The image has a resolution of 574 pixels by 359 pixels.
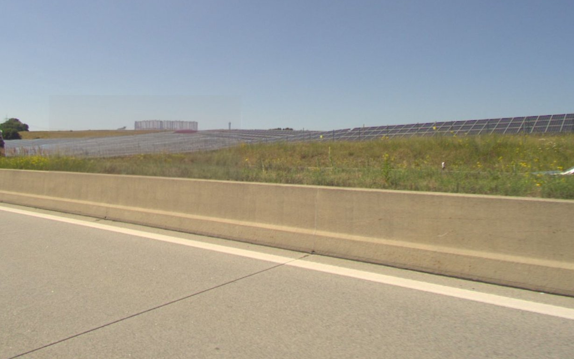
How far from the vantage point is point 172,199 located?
8.27m

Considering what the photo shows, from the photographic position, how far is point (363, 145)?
34496 mm

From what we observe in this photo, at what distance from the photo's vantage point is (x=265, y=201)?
7.14 meters

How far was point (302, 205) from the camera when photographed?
6.74 meters

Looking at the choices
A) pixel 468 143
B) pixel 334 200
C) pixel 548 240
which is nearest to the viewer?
pixel 548 240

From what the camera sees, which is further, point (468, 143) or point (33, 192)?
point (468, 143)

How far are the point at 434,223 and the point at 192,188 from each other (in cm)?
409

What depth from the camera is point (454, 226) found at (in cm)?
564

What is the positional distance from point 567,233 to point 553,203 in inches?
12.0

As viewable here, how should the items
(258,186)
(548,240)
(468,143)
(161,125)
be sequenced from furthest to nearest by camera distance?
1. (468,143)
2. (161,125)
3. (258,186)
4. (548,240)

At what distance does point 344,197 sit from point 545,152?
2476cm

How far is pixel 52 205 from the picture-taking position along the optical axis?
1051 cm

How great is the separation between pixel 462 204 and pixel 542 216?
763 millimetres

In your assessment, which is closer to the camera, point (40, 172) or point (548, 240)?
point (548, 240)

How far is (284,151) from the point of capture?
37752 millimetres

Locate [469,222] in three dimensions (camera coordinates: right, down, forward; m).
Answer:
(2.01, 0.45, 5.60)

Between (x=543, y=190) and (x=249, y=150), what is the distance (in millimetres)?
20044

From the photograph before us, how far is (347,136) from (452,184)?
2834cm

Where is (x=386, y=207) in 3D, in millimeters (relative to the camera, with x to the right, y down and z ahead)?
(1219, 330, 6093)

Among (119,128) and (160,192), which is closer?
(160,192)

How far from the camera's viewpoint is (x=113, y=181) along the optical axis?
9337 mm

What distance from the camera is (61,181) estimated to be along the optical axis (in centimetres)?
1046

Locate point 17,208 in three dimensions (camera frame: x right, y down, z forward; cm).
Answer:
(-688, 75, 1123)
